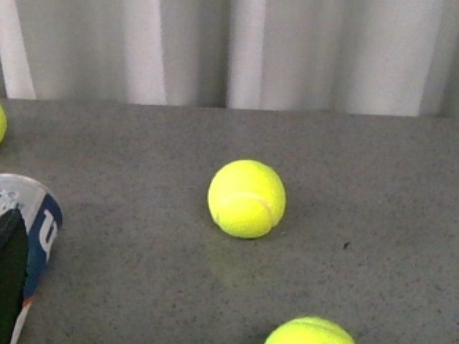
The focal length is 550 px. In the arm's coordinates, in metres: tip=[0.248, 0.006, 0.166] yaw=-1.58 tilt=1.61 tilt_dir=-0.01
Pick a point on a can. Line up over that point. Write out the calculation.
Can: at (0, 194)
Where the gripper would land: below the image
Gap right in the image ≈ -0.161 m
Gap up in the image ≈ 0.250 m
Image right, in the arm's axes = (cos(yaw), sin(yaw)) = (cos(-1.58), sin(-1.58)) = (-0.009, -1.000)
Image up, in the arm's axes = (-sin(yaw), cos(yaw)) = (1.000, -0.009)
Move = gap right * image right + gap up * image up = -0.161 * (-0.009, -1.000) + 0.250 * (1.000, -0.009) = (0.251, 0.159) m
New position = tip + move = (0.248, 0.006) + (0.251, 0.159) = (0.499, 0.165) m
Length of the move = sqrt(0.251^2 + 0.159^2) = 0.297 m
Lined up already (within 0.02 m)? 0.297 >= 0.02, so no
